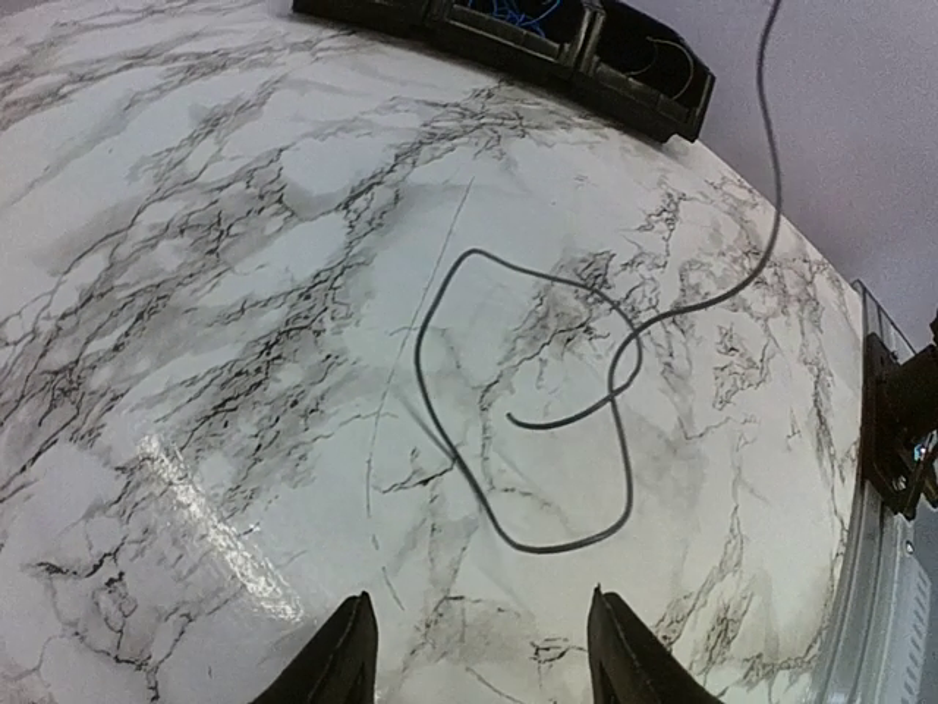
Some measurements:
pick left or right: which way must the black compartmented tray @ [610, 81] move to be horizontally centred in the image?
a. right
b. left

b. left

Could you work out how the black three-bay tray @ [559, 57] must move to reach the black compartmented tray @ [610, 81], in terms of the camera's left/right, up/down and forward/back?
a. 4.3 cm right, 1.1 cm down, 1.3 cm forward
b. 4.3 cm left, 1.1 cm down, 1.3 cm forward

a. 4.3 cm right, 1.1 cm down, 1.3 cm forward

